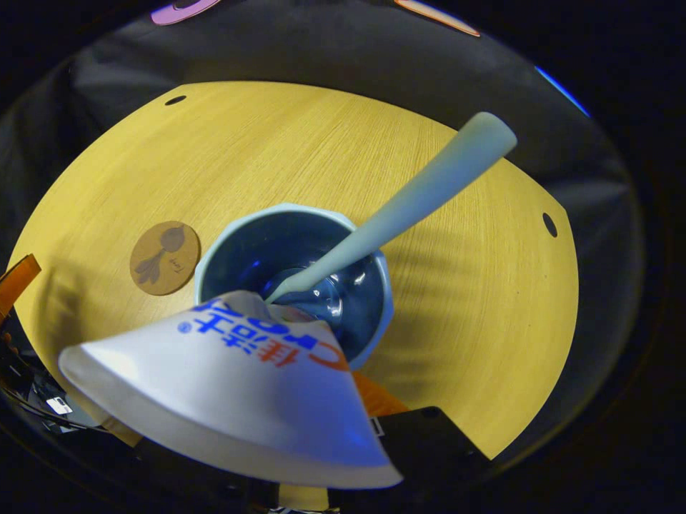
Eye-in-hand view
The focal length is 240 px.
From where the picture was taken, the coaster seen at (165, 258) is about 17.0 cm away.
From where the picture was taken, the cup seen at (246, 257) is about 12.7 cm away.
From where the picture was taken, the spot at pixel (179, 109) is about 26.9 cm away.
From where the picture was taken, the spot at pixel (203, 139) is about 23.9 cm away.
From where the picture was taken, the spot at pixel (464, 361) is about 17.9 cm away.
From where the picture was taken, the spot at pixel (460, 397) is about 16.3 cm away.
